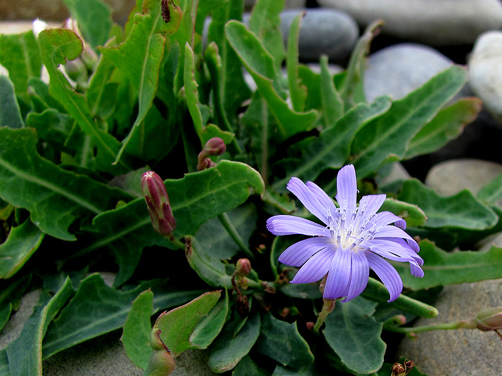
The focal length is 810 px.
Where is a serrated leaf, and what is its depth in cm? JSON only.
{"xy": [184, 206], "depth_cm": 20.3}
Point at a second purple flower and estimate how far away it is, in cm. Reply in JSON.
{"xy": [346, 240], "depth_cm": 17.8}
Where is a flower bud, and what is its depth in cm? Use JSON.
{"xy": [157, 203], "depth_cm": 18.2}
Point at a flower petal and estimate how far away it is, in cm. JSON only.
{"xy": [294, 226], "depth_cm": 17.1}
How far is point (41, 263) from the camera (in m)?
0.221
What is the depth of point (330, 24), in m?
0.383
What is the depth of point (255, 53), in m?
0.229
